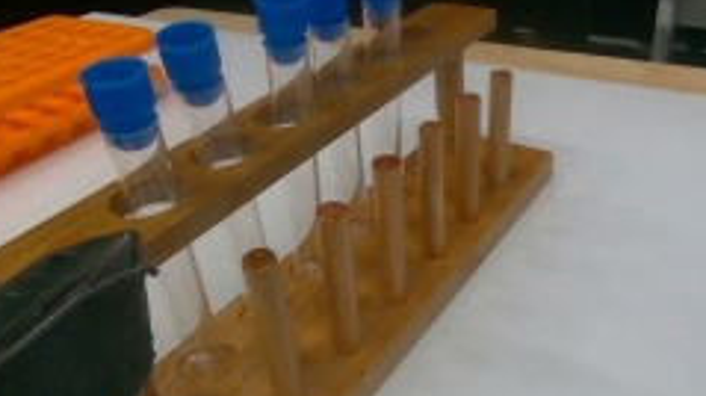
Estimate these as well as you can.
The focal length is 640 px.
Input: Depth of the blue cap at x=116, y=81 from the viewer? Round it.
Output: I'd say 16 cm.
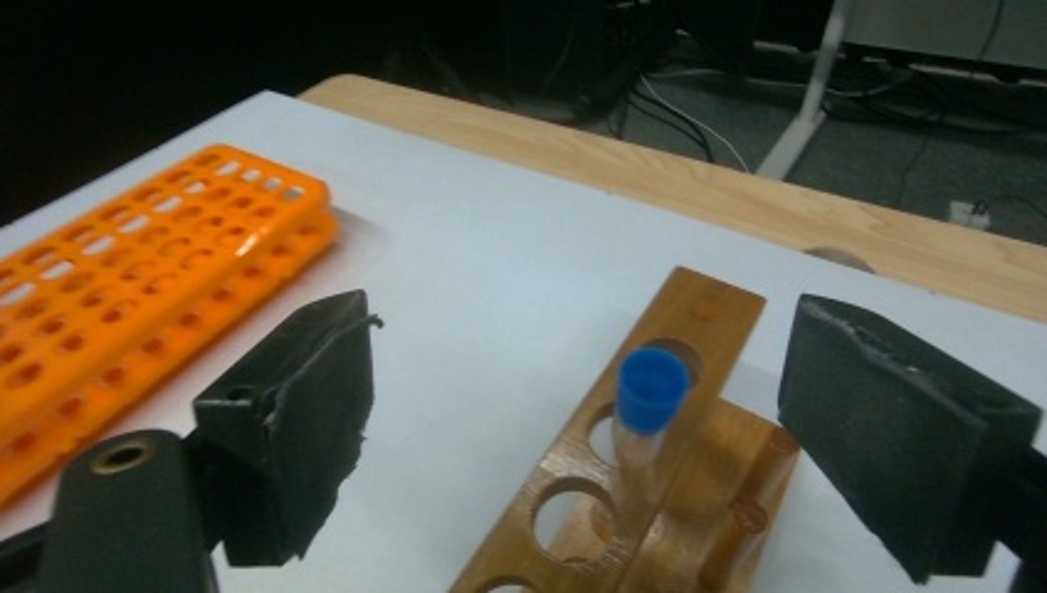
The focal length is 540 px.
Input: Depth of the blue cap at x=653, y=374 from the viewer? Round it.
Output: I'd say 13 cm.
